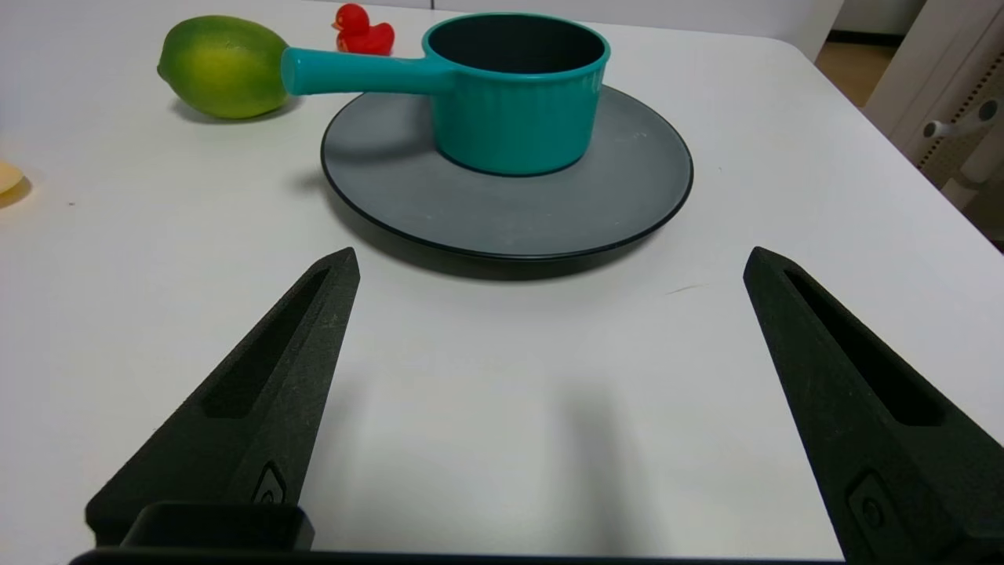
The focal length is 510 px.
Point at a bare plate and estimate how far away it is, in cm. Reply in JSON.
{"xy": [573, 213], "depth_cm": 28.8}
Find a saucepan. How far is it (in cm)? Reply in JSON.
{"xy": [514, 128], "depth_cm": 29.3}
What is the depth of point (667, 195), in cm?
28.6
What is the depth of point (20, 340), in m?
0.208
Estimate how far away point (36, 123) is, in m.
0.334
